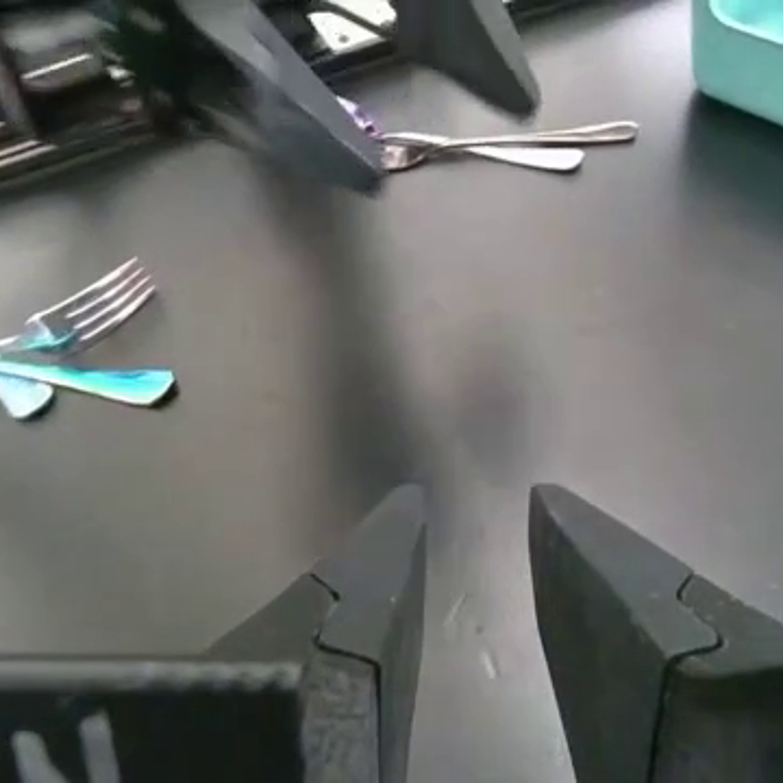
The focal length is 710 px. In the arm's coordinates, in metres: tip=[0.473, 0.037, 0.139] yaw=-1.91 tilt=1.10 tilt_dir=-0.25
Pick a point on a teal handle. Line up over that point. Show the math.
Teal handle: pixel (140, 388)
Spot straight below the gripper: (525, 762)
Gap right in the image ≈ -0.156 m
Gap up in the image ≈ 0.158 m
Image right, in the arm's axes = (cos(yaw), sin(yaw)) = (cos(-1.91), sin(-1.91)) = (-0.333, -0.943)
Image up, in the arm's axes = (-sin(yaw), cos(yaw)) = (0.943, -0.333)
Move = gap right × image right + gap up × image up = -0.156 × (-0.333, -0.943) + 0.158 × (0.943, -0.333) = (0.201, 0.094) m
Goal = tip + move = (0.473, 0.037) + (0.201, 0.094) = (0.674, 0.131) m
Distance to move = √(0.201² + 0.094²) = 0.222 m
Already lined up (within 0.02 m)? 0.222 ≥ 0.02, so no
